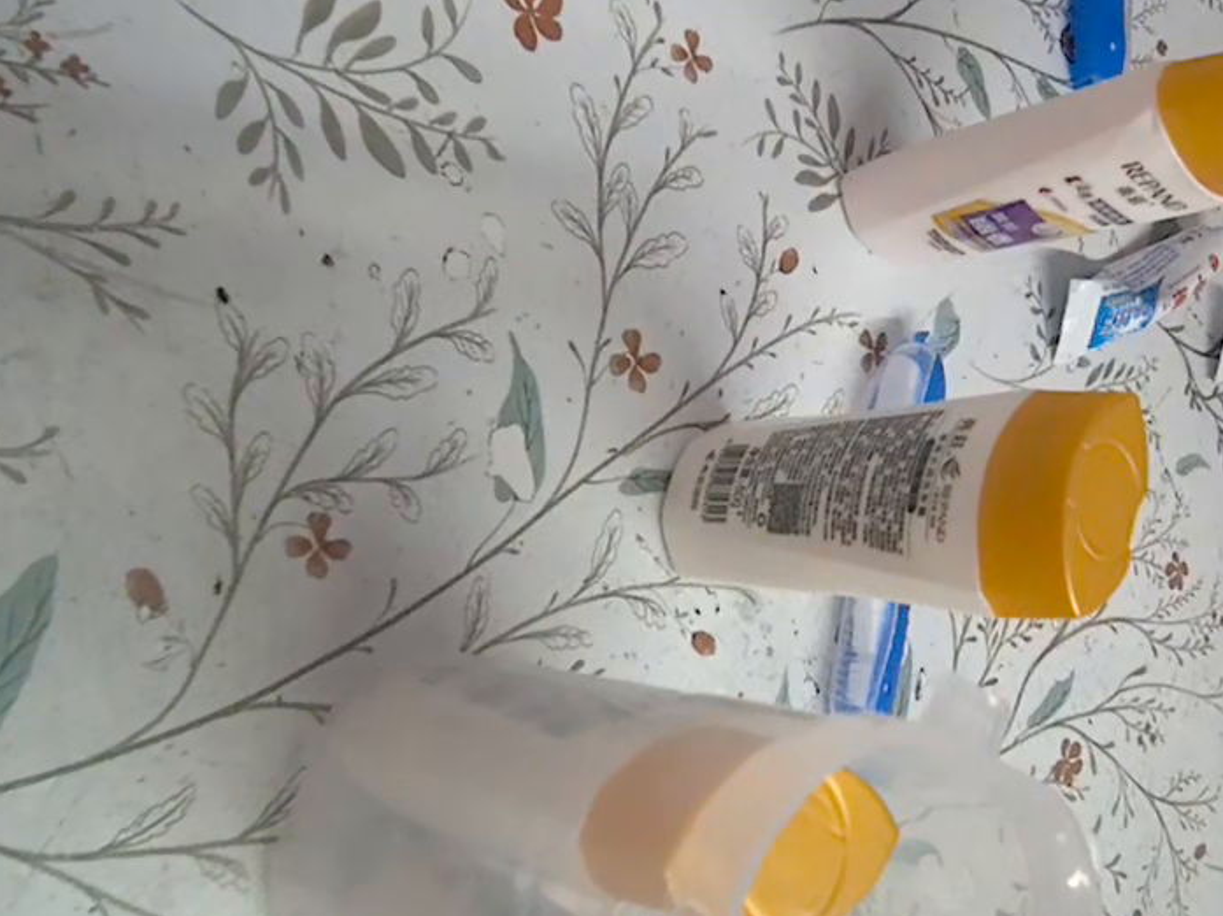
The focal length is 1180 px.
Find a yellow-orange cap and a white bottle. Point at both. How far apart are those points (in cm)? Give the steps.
Yellow-orange cap: at (1071, 451), depth ≈ 20.6 cm
White bottle: at (1176, 137), depth ≈ 25.0 cm
Difference in the image plane ≈ 7.2 cm
Depth difference = 25.0 − 20.6 = 4.4 cm
Straight-line distance = √(difference in the image plane² + depth difference²) = √(7.2² + 4.4²) = 8.4 cm
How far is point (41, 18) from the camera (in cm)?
20.5
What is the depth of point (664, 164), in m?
0.28
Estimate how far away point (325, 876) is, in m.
0.21
